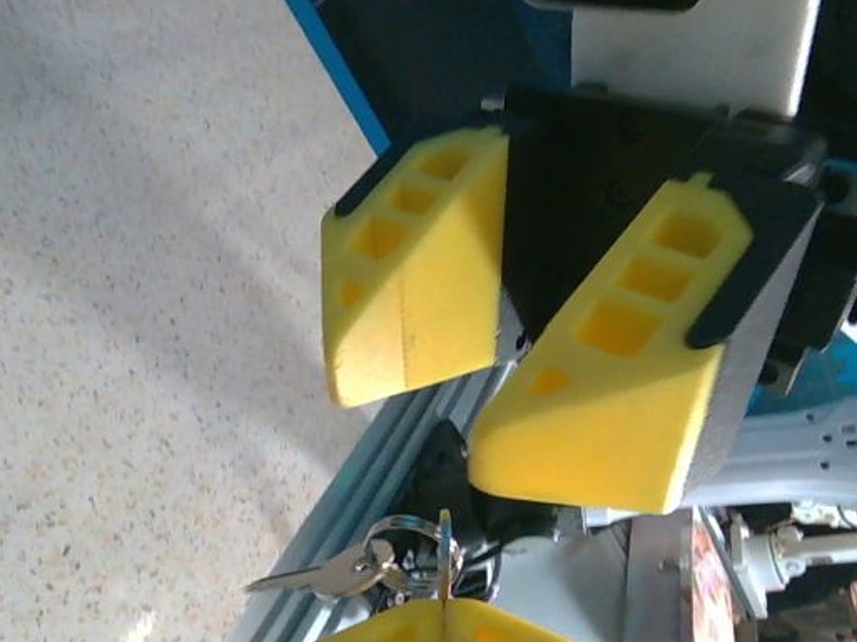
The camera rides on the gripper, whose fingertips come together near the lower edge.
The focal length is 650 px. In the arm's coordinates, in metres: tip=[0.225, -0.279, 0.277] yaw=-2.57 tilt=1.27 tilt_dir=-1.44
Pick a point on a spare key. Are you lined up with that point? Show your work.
Spare key: at (319, 574)
Spot straight below the gripper: left of the picture
Offset right in the picture ~ 0.211 m
Offset up in the picture ~ 0.108 m
Picture right, in the arm's axes = (cos(yaw), sin(yaw)) = (cos(-2.57), sin(-2.57)) = (-0.841, -0.541)
Picture up, in the arm's axes = (-sin(yaw), cos(yaw)) = (0.541, -0.841)
Move = offset right * picture right + offset up * picture up = 0.211 * (-0.841, -0.541) + 0.108 * (0.541, -0.841) = (-0.119, -0.205) m
Target = tip + move = (0.225, -0.279) + (-0.119, -0.205) = (0.106, -0.484) m
Length of the move = sqrt((-0.119)**2 + (-0.205)**2) = 0.237 m
Lined up (within 0.02 m)? 0.237 >= 0.02, so no
